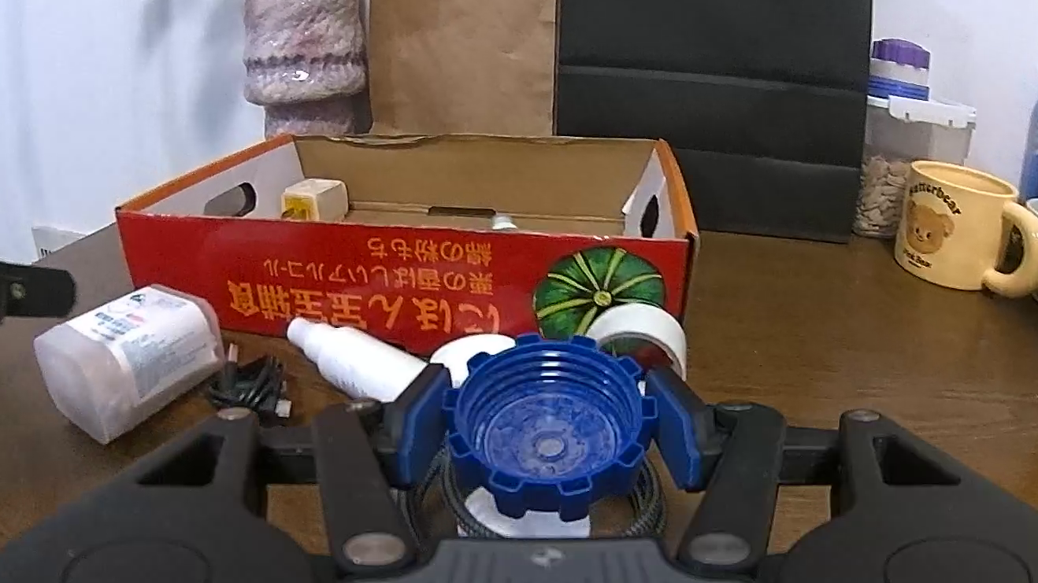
Sweeping a vertical line from the image's left edge toward its right, would it reach the blue ridged cap at <550, 422> before the yellow mug at <962, 212>? Format: JSON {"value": "yes"}
Would the yellow mug at <962, 212> have a bigger row number than the blue ridged cap at <550, 422> in an image array where row 0 is the top? Format: JSON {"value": "no"}
If the photo were cut vertically halfway between the yellow mug at <962, 212> and the blue ridged cap at <550, 422>, would the yellow mug at <962, 212> be on the right or left piece? Format: JSON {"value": "right"}
Suppose the yellow mug at <962, 212> and the blue ridged cap at <550, 422> were shifted, keeping their distances from the camera, so it looked straight through both. Which would be in front, the blue ridged cap at <550, 422> or the yellow mug at <962, 212>? Format: JSON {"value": "the blue ridged cap"}
With only the camera's flash as light, would the blue ridged cap at <550, 422> receive more flash light than the yellow mug at <962, 212>? Format: JSON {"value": "yes"}
